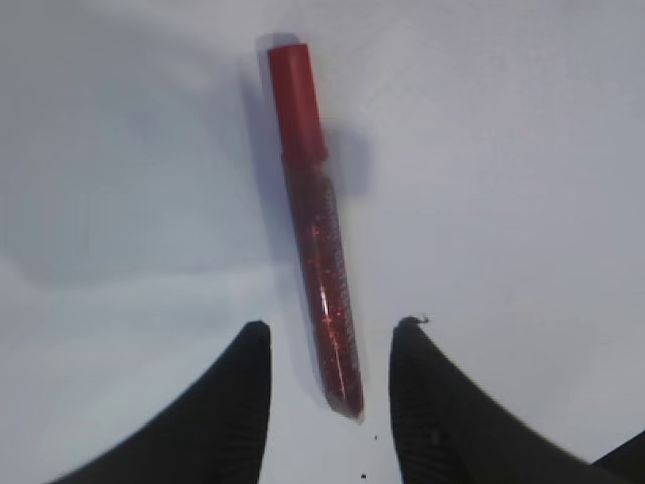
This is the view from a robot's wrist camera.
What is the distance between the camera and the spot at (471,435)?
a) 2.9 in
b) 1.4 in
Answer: a
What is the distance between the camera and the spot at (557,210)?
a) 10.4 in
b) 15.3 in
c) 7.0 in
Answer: c
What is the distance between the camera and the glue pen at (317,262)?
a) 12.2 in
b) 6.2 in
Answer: b
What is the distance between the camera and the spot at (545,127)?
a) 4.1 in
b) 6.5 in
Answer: b
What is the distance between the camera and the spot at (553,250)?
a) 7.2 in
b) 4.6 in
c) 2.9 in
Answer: a
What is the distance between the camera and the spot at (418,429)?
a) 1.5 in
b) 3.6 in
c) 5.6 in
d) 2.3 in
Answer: b
